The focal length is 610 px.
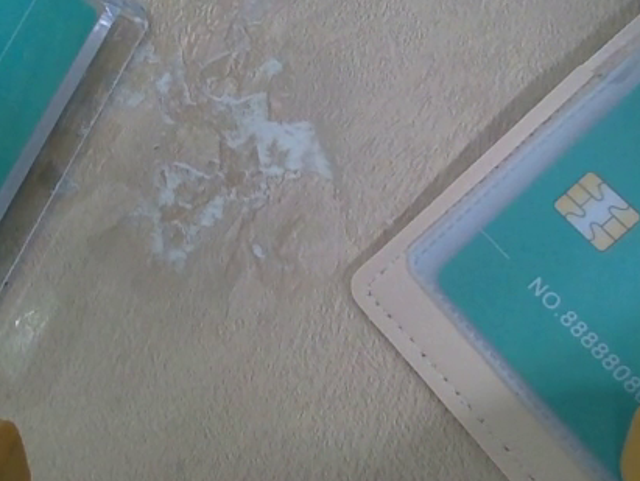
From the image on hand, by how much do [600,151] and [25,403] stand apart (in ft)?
0.406

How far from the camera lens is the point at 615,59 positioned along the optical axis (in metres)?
0.114

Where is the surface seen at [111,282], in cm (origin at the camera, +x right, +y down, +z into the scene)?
(-4.4, 0.9, 12.9)

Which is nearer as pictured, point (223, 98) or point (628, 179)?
point (628, 179)

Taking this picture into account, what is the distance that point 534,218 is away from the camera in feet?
0.350

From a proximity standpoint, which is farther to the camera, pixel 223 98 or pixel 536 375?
pixel 223 98

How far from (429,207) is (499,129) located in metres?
0.020

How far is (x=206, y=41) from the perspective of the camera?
0.135m

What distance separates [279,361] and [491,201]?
50 mm

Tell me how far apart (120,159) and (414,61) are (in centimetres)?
6.7

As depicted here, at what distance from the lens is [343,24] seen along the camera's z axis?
5.05 inches

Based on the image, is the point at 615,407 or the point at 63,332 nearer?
the point at 615,407

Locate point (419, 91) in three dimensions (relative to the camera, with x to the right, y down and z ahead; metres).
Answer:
(0.020, -0.030, 0.121)

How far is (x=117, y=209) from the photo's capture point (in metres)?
0.132

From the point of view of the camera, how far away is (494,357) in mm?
106

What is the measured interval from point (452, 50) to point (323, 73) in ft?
0.088

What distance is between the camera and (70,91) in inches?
5.23

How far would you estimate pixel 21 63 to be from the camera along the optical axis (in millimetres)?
128

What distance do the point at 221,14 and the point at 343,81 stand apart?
3.4cm

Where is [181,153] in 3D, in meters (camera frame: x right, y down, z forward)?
(-0.030, -0.019, 0.131)

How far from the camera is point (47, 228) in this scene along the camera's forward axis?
0.135 m
